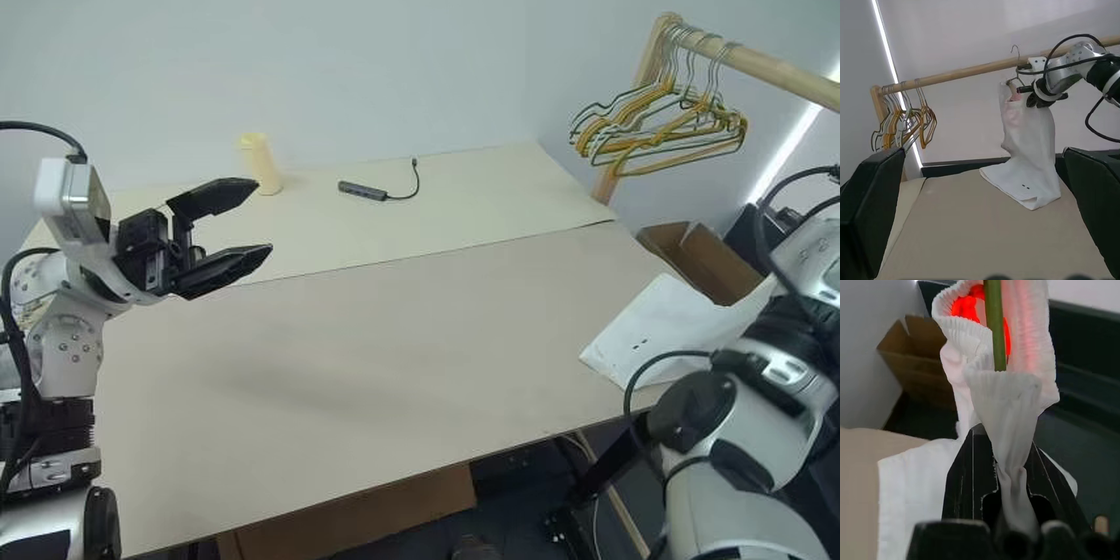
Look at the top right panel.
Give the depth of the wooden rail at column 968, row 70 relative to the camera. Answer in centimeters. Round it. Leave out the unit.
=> 74
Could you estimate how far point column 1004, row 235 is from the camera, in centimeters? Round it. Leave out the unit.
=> 45
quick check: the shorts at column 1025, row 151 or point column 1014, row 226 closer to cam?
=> point column 1014, row 226
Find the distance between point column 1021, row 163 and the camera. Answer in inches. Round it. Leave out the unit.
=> 28
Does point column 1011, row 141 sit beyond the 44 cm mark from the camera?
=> Yes
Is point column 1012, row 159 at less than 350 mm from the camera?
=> No
